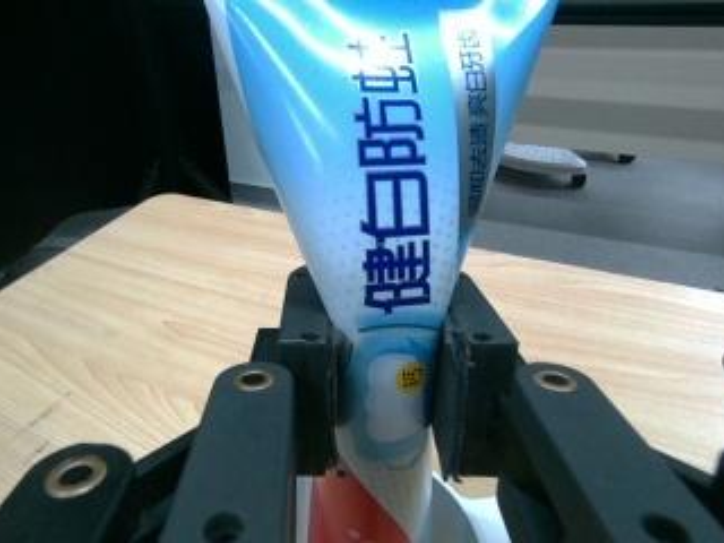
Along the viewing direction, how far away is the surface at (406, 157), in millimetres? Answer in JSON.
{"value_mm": 75}

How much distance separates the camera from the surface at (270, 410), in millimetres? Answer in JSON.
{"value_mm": 63}

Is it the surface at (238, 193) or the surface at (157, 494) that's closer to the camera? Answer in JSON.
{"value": "surface at (157, 494)"}

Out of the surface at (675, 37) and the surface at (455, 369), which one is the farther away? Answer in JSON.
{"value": "surface at (675, 37)"}

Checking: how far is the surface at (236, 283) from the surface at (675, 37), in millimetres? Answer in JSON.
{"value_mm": 1227}

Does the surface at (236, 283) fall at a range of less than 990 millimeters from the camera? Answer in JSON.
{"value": true}

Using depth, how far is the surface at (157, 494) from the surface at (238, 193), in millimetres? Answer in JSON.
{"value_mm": 1816}

